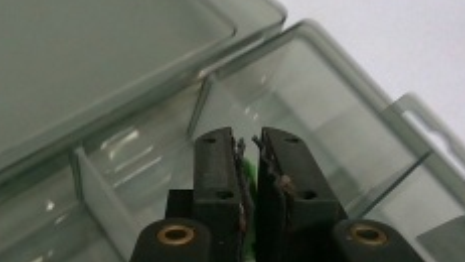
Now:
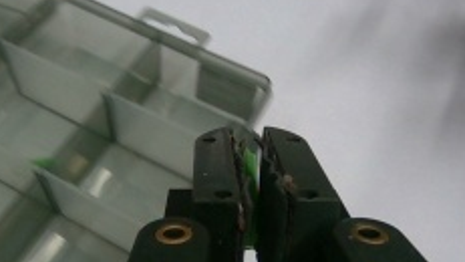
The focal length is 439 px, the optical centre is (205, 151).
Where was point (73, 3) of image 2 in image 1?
[312, 44]
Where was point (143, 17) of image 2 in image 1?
[401, 104]
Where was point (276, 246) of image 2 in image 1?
on the gripper
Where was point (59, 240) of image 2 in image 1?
out of view
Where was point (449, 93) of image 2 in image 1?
out of view
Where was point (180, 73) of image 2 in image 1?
[418, 205]
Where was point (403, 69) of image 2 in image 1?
out of view
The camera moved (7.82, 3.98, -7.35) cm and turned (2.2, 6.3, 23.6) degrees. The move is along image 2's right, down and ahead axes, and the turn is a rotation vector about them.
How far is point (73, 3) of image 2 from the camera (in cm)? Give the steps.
Same point in image 1: (312, 44)
Lens distortion: small
Corrected for the turn = (312, 44) rotated by (-2.2, -6.3, -23.6) degrees = (216, 39)
Parallax in x = 216 − 73 = 143 px
Pixels from centre = 216 − 205 = 11 px
Depth = (focal length × move right − pixels from centre × move ahead) ÷ parallax = (439 × 7.82 − 11 × (-7.35)) ÷ 143 = (3432.98 − (-80.85)) ÷ 143 = 3513.83 ÷ 143 = 24.6 cm
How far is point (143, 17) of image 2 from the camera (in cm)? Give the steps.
Same point in image 1: (401, 104)
Lens distortion: small
Corrected for the turn = (401, 104) rotated by (-2.2, -6.3, -23.6) degrees = (316, 60)
Parallax in x = 316 − 143 = 173 px
Pixels from centre = 316 − 205 = 111 px
Depth = (focal length × move right − pixels from centre × move ahead) ÷ parallax = (439 × 7.82 − 111 × (-7.35)) ÷ 173 = (3432.98 − (-815.85)) ÷ 173 = 4248.83 ÷ 173 = 24.6 cm
